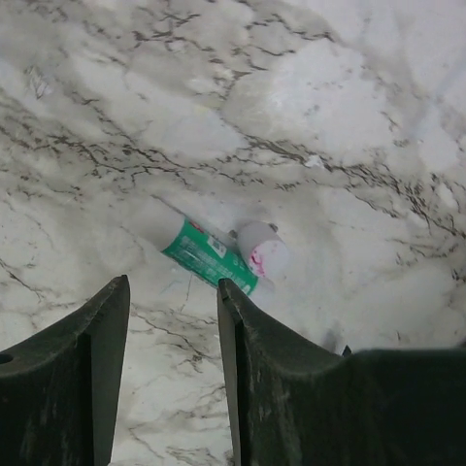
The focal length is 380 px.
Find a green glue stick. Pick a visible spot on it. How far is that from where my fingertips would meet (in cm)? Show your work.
Where the fingertips would meet: pixel (172, 285), depth ≈ 14.9 cm
Green glue stick: pixel (159, 218), depth ≈ 17.9 cm
Forward = object depth - fingertip depth = 17.9 - 14.9 = 3.0 cm
Right of the fingertips ≈ -0.7 cm
Down from the fingertips ≈ -2.7 cm
Total distance = √(forward² + right² + down²) = √(3.0² + (-0.7)² + (-2.7)²) = 4.1 cm
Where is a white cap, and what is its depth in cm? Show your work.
Location: (265, 252)
Opposite edges: (245, 262), (279, 238)
Size in pixels = √((279 - 245)² + (262 - 238)²) = 42 px
Actual size ≈ 1.9 cm
Depth = focal length × actual size / size in pixels = 380 × 1.9 / 42 = 17.2 cm
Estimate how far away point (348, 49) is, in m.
0.158
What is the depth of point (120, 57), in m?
0.148
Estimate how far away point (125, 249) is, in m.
0.183
